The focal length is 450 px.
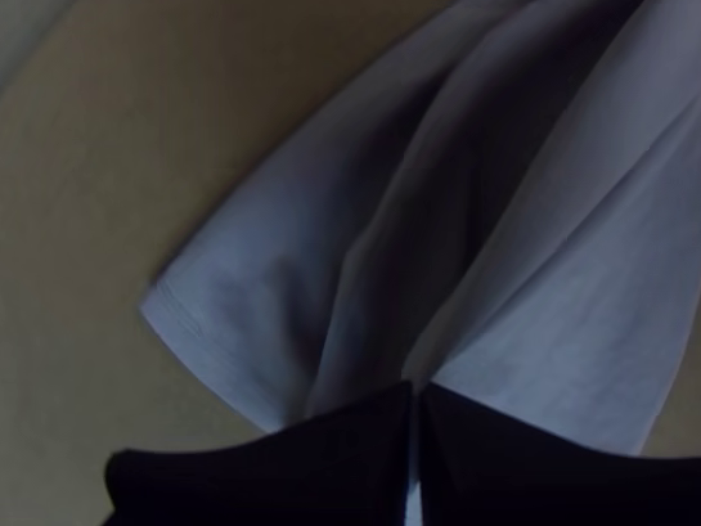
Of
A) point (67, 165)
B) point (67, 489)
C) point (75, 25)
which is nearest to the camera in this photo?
point (67, 489)

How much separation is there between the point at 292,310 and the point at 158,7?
0.238 m

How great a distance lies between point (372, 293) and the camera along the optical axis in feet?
0.560

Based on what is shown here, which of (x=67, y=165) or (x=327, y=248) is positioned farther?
(x=67, y=165)

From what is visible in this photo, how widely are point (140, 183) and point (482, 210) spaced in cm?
17.8

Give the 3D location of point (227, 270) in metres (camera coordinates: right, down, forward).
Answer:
(-0.057, 0.003, 0.199)

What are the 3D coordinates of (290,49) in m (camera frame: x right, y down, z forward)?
(-0.037, -0.120, 0.229)

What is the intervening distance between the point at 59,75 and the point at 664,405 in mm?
430

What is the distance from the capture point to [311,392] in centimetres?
17.7

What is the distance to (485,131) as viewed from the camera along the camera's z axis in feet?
0.590

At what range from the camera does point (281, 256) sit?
0.191 meters

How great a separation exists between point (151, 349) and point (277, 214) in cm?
9.4

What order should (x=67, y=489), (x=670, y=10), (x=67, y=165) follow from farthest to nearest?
(x=67, y=165), (x=67, y=489), (x=670, y=10)

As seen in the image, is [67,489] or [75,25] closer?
[67,489]

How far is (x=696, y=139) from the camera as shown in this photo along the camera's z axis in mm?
174

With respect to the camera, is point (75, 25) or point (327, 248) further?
point (75, 25)

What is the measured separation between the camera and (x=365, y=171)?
192 mm

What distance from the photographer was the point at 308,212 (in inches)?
7.54

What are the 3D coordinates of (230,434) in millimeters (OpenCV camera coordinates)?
(-58, 79, 193)

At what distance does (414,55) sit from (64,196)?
0.712ft

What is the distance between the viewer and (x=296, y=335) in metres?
0.185

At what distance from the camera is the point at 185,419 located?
196 millimetres
